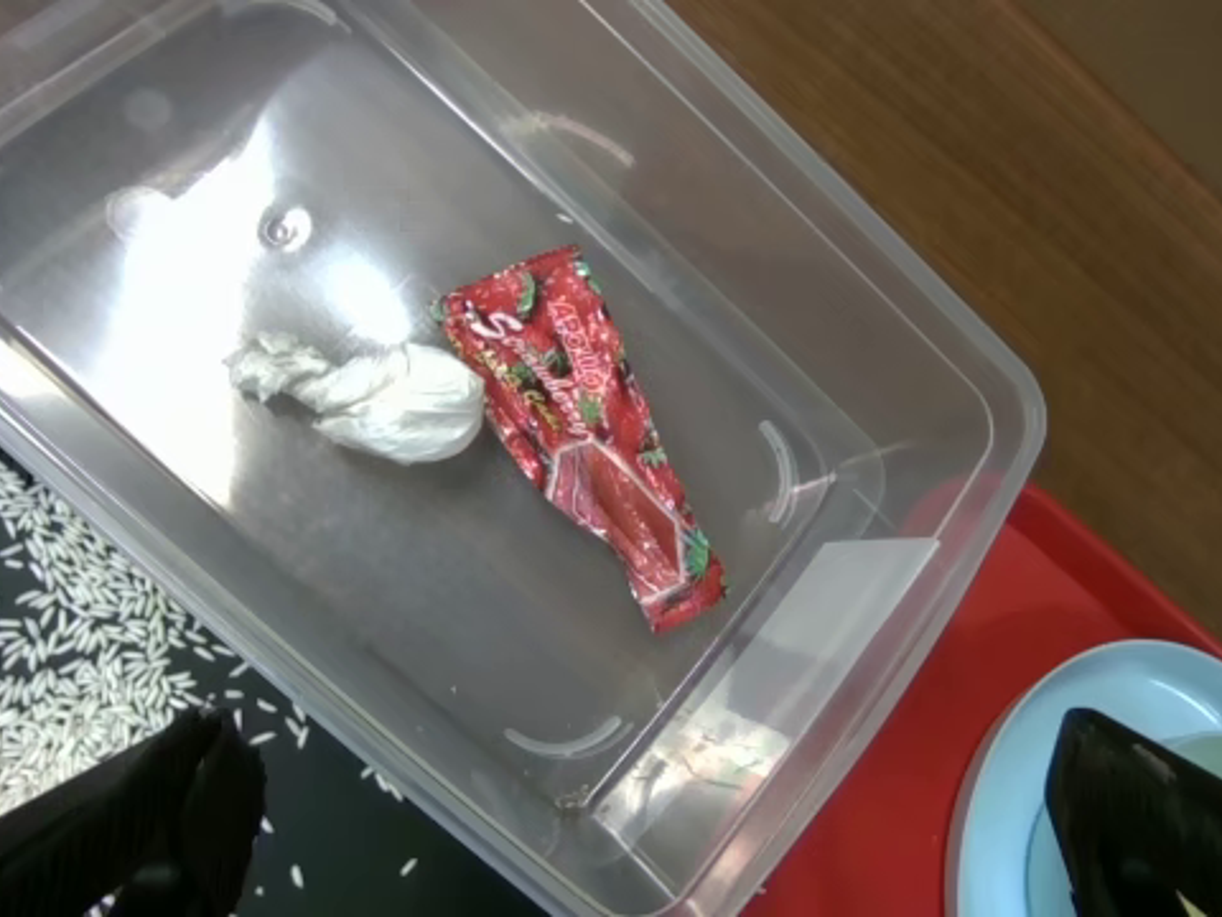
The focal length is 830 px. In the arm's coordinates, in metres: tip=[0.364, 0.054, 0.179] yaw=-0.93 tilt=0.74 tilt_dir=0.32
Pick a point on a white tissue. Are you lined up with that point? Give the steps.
White tissue: at (395, 403)
Spot straight below the gripper: (494, 691)
Offset right in the image: about -0.037 m
Offset up in the image: about 0.085 m
Image right, in the arm's axes = (cos(yaw), sin(yaw)) = (cos(-0.93), sin(-0.93)) = (0.598, -0.802)
Image up, in the arm's axes = (-sin(yaw), cos(yaw)) = (0.802, 0.598)
Move = offset right * image right + offset up * image up = -0.037 * (0.598, -0.802) + 0.085 * (0.802, 0.598) = (0.046, 0.081) m
Goal = tip + move = (0.364, 0.054) + (0.046, 0.081) = (0.410, 0.135) m
Distance to move = sqrt(0.046^2 + 0.081^2) = 0.093 m
Lined up (within 0.02 m)? 0.093 >= 0.02, so no
